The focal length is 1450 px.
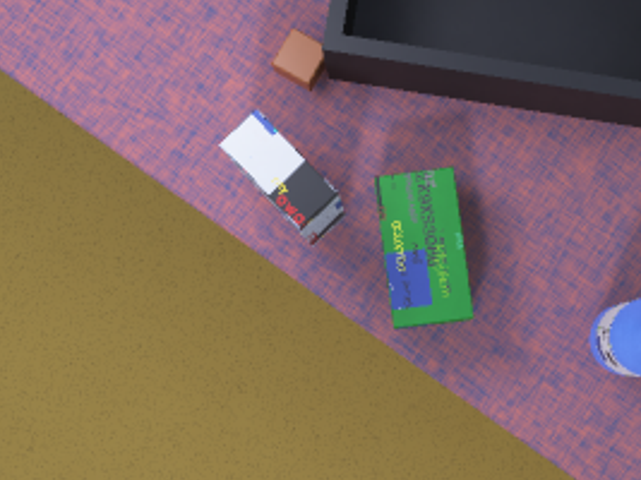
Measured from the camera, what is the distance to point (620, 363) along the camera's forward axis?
1100mm

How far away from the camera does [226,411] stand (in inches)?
77.01

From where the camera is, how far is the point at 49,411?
1969 millimetres

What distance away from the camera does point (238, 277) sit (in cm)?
197.1

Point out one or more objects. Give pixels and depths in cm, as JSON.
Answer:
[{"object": "block", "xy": [301, 61], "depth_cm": 121.4}]

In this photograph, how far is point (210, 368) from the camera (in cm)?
196.2

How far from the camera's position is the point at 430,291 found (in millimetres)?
1155

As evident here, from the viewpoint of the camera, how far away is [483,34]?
4.074 feet

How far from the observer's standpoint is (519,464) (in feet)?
6.33
